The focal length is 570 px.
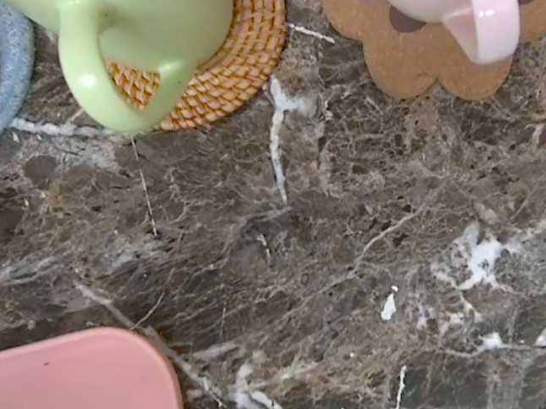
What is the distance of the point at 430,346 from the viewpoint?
0.817 ft

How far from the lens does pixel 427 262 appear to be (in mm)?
255

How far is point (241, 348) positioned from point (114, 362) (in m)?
0.06

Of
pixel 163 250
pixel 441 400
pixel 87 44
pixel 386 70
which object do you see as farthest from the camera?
pixel 163 250

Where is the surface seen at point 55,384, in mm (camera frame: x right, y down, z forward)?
(-96, 77, 289)

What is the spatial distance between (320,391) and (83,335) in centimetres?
10.8

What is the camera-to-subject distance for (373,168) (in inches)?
10.52

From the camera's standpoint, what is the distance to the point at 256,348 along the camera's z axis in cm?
27.0

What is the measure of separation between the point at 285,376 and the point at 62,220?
0.13 meters

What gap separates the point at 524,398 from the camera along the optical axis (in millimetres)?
235

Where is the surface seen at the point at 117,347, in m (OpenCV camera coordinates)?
(-0.067, 0.061, 0.281)

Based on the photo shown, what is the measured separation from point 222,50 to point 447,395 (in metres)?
0.19

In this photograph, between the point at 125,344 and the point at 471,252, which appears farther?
the point at 125,344

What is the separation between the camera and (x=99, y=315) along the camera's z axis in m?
0.29

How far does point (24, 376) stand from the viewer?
0.29m

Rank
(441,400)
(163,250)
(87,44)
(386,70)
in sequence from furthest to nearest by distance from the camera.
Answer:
(163,250) > (386,70) > (441,400) > (87,44)

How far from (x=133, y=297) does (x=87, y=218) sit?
4.4 cm

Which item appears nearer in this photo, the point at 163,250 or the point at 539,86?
the point at 539,86

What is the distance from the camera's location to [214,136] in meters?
0.29

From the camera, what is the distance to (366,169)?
10.56 inches

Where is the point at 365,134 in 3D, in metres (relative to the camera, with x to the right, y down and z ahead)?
(0.046, -0.032, 0.271)

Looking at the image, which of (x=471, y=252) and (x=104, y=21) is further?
(x=471, y=252)

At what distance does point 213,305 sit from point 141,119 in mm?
99
